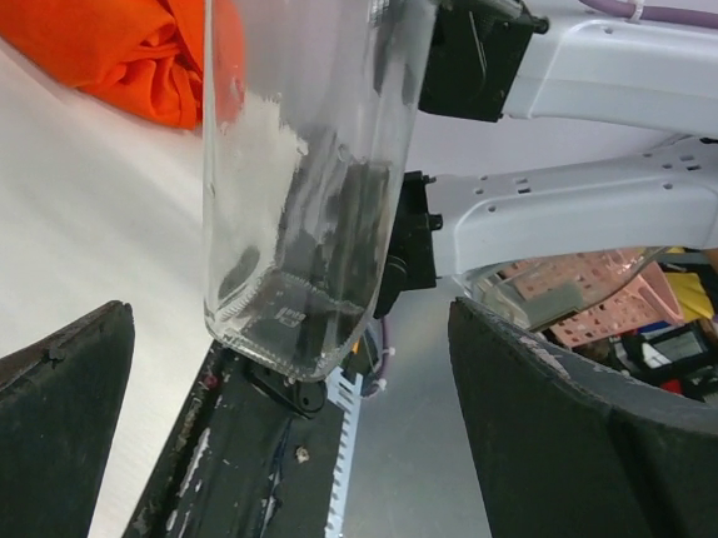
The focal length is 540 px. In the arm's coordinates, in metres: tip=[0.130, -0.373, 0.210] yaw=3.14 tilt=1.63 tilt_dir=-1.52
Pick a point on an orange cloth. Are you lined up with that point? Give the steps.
Orange cloth: at (90, 4)
Going straight down, the gripper lands at: (22, 505)
Gap right in the picture: about -0.087 m, after correcting for the viewing angle (in raw pixels, the point is right of the landing spot)
Gap up in the picture: about 0.315 m
Picture right, in the arm's axes = (cos(yaw), sin(yaw)) = (cos(3.14), sin(3.14)) = (-1.000, 0.002)
Picture up, in the arm's axes = (-sin(yaw), cos(yaw)) = (-0.002, -1.000)
Move = gap right * picture right + gap up * picture up = -0.087 * (-1.000, 0.002) + 0.315 * (-0.002, -1.000) = (0.086, -0.315) m
Goal = tip + move = (0.130, -0.373) + (0.086, -0.315) = (0.216, -0.688) m
Length of the move = sqrt(0.086^2 + (-0.315)^2) = 0.327 m
Lined up (within 0.02 m)? 0.327 >= 0.02, so no
